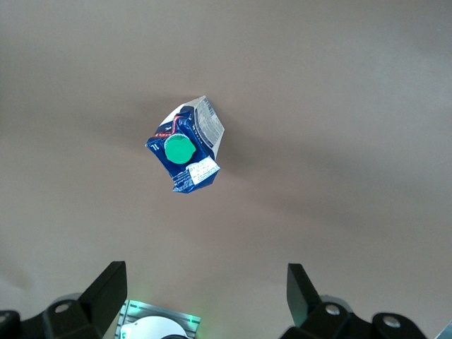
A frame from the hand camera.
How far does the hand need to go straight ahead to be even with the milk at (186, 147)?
15 centimeters.
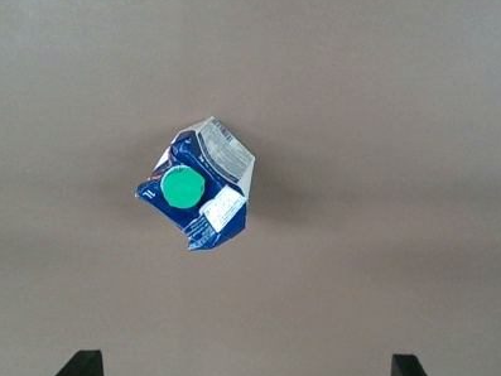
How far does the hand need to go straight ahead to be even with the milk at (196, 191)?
23 centimeters.
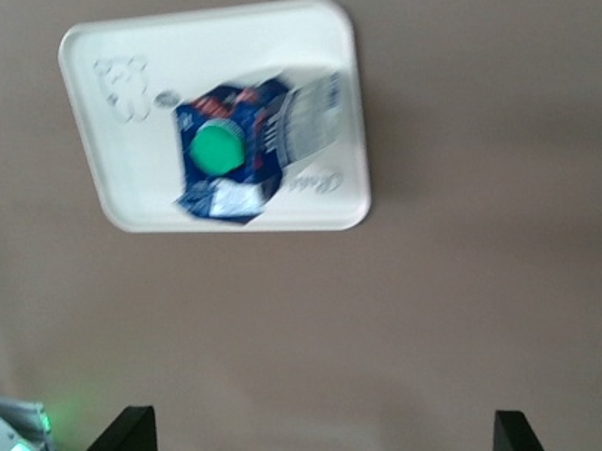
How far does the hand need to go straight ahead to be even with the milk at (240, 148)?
22 centimeters.
